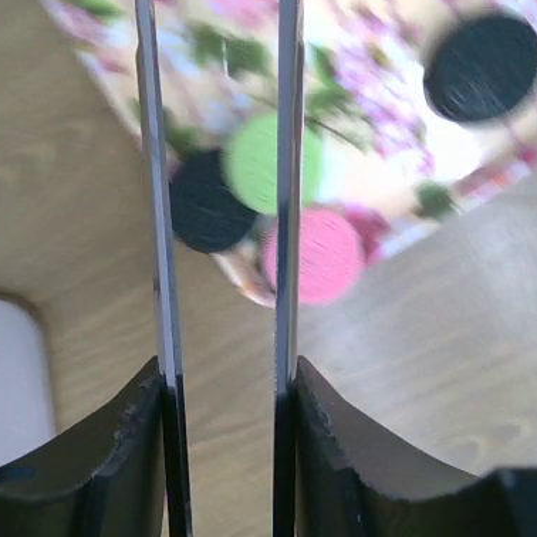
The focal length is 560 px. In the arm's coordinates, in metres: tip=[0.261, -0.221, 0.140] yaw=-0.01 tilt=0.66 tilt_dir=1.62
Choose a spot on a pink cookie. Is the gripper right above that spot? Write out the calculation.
Pink cookie: pixel (331, 269)
Going straight down, the gripper lands at: (243, 287)
Error right in the image ≈ 0.040 m
Error up in the image ≈ 0.009 m
Image right, in the arm's axes = (cos(yaw), sin(yaw)) = (cos(-0.01), sin(-0.01)) = (1.000, -0.010)
Image up, in the arm's axes = (-sin(yaw), cos(yaw)) = (0.010, 1.000)
Move = error right × image right + error up × image up = 0.040 × (1.000, -0.010) + 0.009 × (0.010, 1.000) = (0.040, 0.009) m
Target = tip + move = (0.261, -0.221) + (0.040, 0.009) = (0.301, -0.212) m
Length of the move = √(0.040² + 0.009²) = 0.041 m
Lined up (within 0.02 m)? 0.041 ≥ 0.02, so no
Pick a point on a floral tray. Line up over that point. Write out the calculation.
Floral tray: pixel (404, 169)
Going straight down, the gripper lands at: (243, 287)
Error right in the image ≈ 0.074 m
Error up in the image ≈ 0.054 m
Image right, in the arm's axes = (cos(yaw), sin(yaw)) = (cos(-0.01), sin(-0.01)) = (1.000, -0.010)
Image up, in the arm's axes = (-sin(yaw), cos(yaw)) = (0.010, 1.000)
Move = error right × image right + error up × image up = 0.074 × (1.000, -0.010) + 0.054 × (0.010, 1.000) = (0.075, 0.053) m
Target = tip + move = (0.261, -0.221) + (0.075, 0.053) = (0.336, -0.168) m
Length of the move = √(0.075² + 0.053²) = 0.092 m
Already lined up (within 0.02 m)? 0.092 ≥ 0.02, so no
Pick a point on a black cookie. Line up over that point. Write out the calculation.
Black cookie: pixel (485, 67)
Going straight down, the gripper lands at: (243, 287)
Error right in the image ≈ 0.102 m
Error up in the image ≈ 0.095 m
Image right, in the arm's axes = (cos(yaw), sin(yaw)) = (cos(-0.01), sin(-0.01)) = (1.000, -0.010)
Image up, in the arm's axes = (-sin(yaw), cos(yaw)) = (0.010, 1.000)
Move = error right × image right + error up × image up = 0.102 × (1.000, -0.010) + 0.095 × (0.010, 1.000) = (0.103, 0.094) m
Target = tip + move = (0.261, -0.221) + (0.103, 0.094) = (0.364, -0.127) m
Length of the move = √(0.103² + 0.094²) = 0.139 m
Already lined up (within 0.02 m)? 0.139 ≥ 0.02, so no
